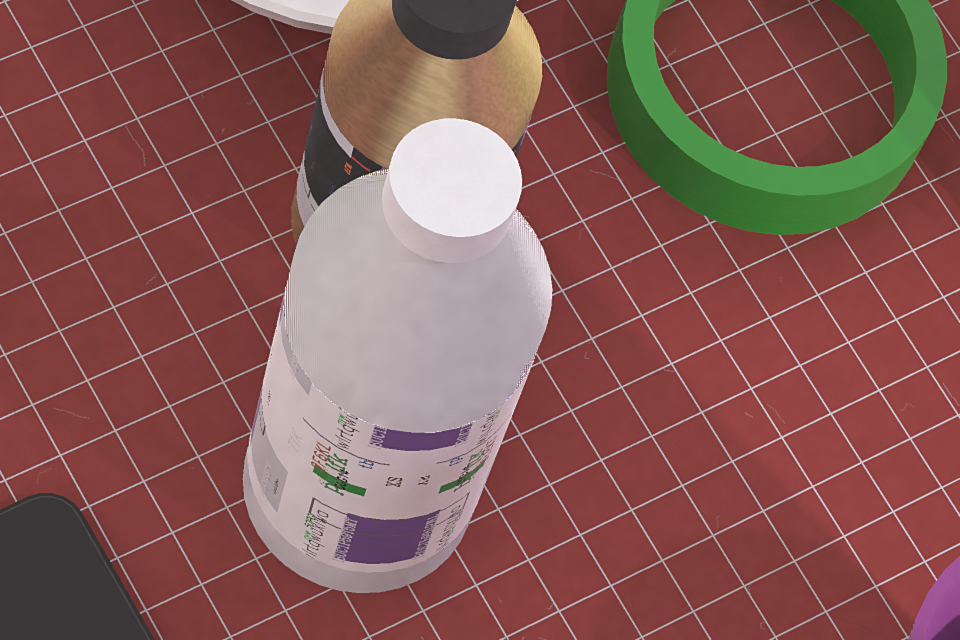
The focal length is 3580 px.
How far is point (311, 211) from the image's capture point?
0.960 meters

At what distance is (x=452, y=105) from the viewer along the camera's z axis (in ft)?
2.927

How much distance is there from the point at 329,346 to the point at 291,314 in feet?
0.060

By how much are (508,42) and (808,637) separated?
18.5 cm

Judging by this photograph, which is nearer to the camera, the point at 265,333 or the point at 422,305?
the point at 422,305

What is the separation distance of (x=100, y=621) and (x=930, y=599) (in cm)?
21.6

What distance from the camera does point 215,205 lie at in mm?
986

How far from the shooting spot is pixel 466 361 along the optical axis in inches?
32.68

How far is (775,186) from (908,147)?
0.137ft

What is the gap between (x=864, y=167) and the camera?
0.996m

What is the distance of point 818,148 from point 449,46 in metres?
0.182

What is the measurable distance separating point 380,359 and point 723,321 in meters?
0.190

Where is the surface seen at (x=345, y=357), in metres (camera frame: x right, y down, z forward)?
(-0.031, 0.009, 0.832)

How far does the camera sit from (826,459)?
0.981m

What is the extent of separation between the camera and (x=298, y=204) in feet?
3.190

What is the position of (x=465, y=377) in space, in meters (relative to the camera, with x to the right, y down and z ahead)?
(-0.003, 0.013, 0.833)

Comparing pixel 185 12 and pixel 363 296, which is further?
pixel 185 12

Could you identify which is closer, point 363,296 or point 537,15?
point 363,296

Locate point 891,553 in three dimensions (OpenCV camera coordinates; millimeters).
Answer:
(112, 63, 972)

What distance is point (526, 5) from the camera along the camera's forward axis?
1030mm

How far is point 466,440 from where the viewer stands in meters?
0.863
